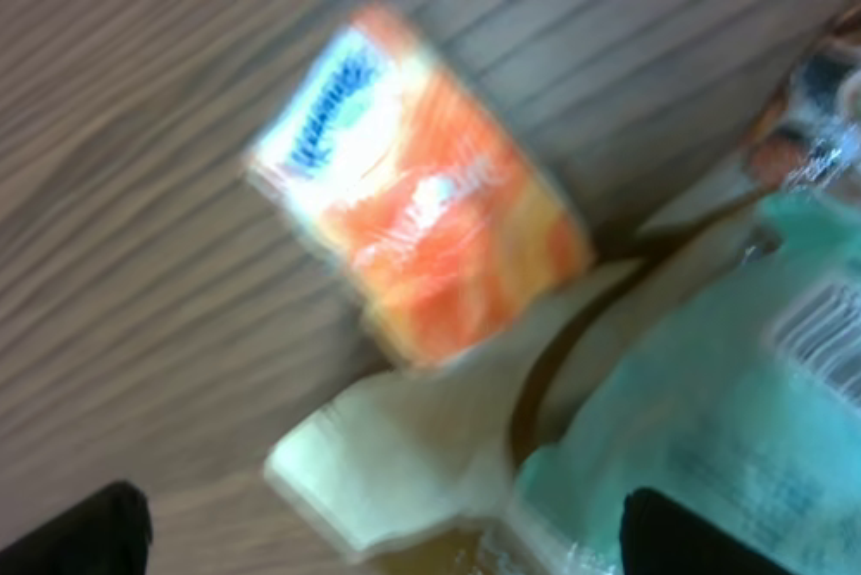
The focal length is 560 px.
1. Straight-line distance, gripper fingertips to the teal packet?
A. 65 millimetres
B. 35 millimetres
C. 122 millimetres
A
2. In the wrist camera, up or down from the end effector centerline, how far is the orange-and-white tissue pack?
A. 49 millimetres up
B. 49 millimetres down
A
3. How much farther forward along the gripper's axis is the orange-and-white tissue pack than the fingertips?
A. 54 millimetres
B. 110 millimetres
A
